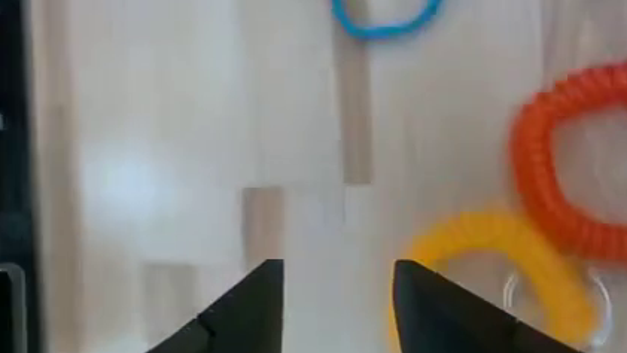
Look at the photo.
Along the camera's viewing axis, the point at (169, 203) is 16.5cm out.
The distance from the camera to the point at (37, 335) is 18.9cm.
Of the pair the point at (499, 177) and the point at (247, 137), the one farther out is the point at (247, 137).
